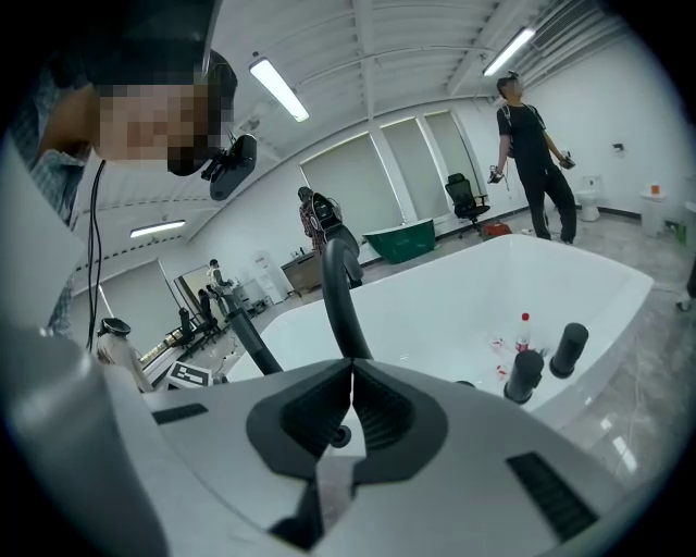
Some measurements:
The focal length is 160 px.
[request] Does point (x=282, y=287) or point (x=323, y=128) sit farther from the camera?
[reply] point (x=282, y=287)
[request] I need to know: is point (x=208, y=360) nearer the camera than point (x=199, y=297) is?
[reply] Yes.
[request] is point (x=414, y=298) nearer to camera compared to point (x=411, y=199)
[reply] Yes.
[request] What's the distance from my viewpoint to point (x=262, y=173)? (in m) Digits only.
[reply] 2.76
